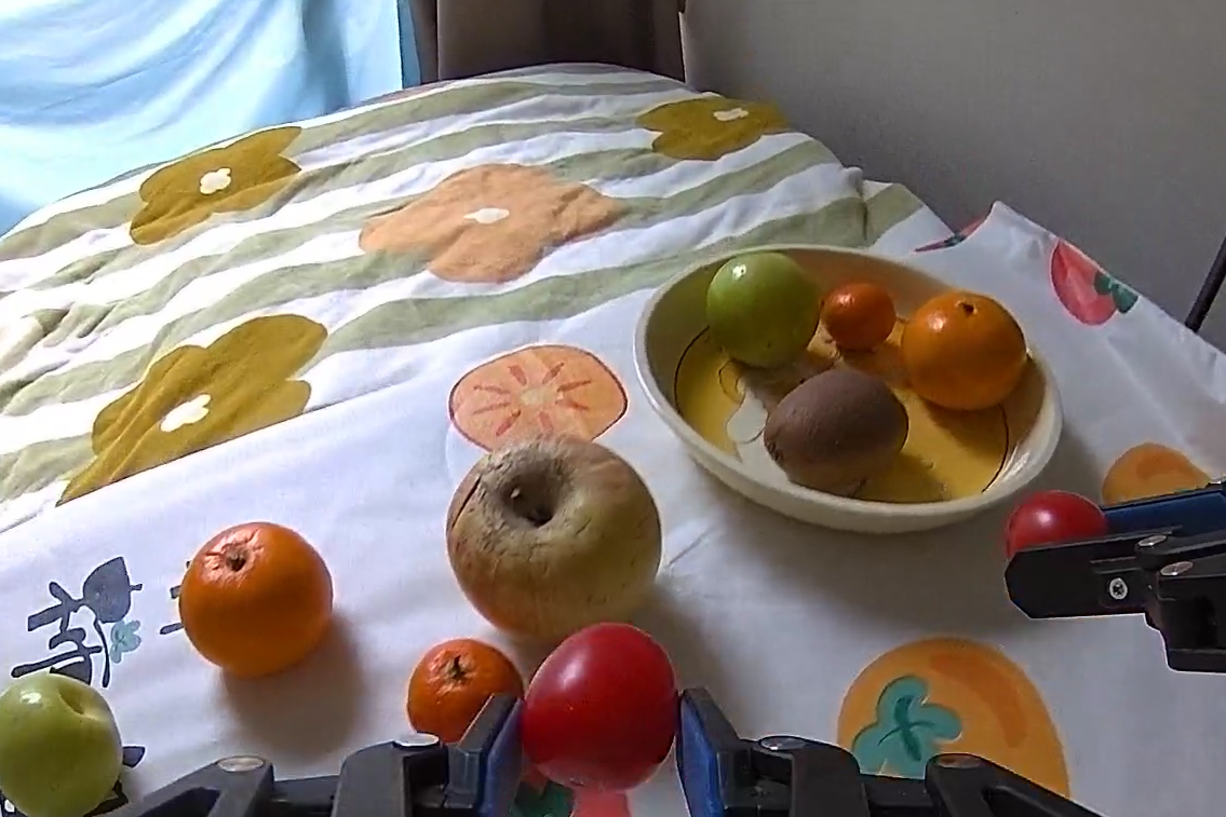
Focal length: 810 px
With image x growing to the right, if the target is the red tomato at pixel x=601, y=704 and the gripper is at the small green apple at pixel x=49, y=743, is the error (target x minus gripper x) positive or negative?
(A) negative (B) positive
B
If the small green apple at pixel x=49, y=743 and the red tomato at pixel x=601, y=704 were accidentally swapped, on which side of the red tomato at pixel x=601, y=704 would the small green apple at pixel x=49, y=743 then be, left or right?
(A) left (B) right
B
